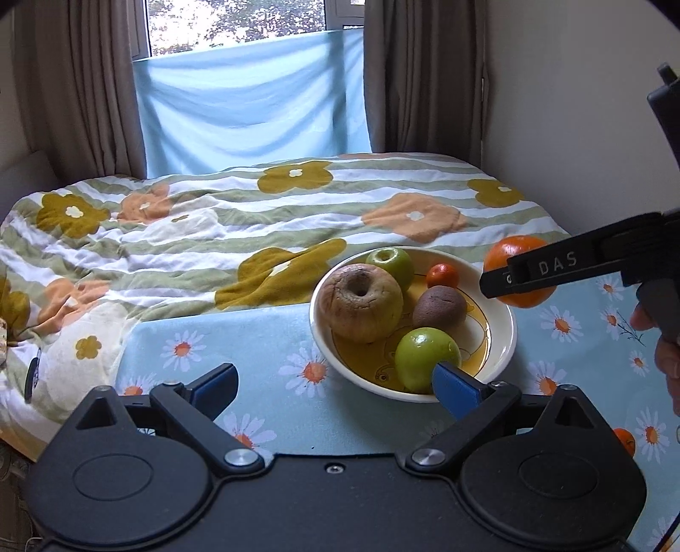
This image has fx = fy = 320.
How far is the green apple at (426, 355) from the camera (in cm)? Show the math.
Real size ≈ 5.2 cm
Endpoints: (400, 379), (449, 335)
Apparent size = √((449 - 400)² + (379 - 335)²) = 66 px
Distance from the camera = focal length × real size / apparent size = 320 × 5.2 / 66 = 25.2 cm
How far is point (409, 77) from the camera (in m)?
1.147
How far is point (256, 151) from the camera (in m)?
1.405
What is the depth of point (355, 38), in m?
1.118
